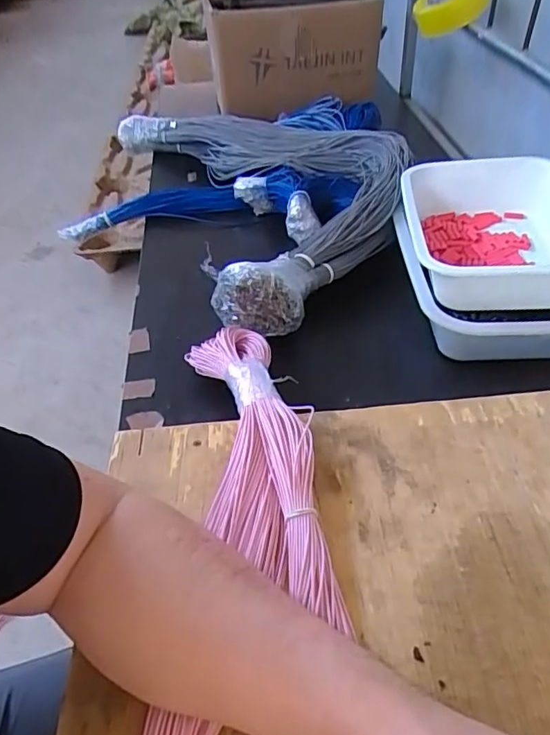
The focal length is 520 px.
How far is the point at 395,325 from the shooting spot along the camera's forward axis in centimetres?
71.6

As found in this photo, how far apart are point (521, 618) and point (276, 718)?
0.197 metres

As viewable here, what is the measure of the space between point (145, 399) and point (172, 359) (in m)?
0.062

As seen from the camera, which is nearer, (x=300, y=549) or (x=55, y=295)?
(x=300, y=549)

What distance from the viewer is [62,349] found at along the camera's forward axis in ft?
5.680

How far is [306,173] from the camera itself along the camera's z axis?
2.847 feet

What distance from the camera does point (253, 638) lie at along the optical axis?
0.972 ft

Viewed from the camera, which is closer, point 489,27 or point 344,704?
point 344,704

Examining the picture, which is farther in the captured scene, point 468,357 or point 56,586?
point 468,357

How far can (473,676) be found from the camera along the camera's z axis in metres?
0.353

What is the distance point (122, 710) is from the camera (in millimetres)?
354

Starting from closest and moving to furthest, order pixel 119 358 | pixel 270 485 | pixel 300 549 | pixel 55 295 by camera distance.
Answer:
pixel 300 549
pixel 270 485
pixel 119 358
pixel 55 295

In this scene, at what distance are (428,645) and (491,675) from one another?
42 mm

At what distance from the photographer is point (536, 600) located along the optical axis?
38.3cm

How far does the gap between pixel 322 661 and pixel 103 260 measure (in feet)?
5.736

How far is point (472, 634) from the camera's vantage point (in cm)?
37.0

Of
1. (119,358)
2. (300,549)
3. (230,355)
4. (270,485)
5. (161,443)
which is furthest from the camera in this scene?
(119,358)

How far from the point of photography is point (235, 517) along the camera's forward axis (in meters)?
0.434

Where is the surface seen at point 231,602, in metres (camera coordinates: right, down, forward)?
(-0.026, 0.139, 0.312)

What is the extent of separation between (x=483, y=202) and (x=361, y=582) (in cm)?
62.4

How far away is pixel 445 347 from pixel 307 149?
1.587ft

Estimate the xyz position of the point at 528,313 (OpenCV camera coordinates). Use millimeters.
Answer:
(285, -61, 586)

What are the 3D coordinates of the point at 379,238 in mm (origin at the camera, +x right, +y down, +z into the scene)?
(148, -182, 736)
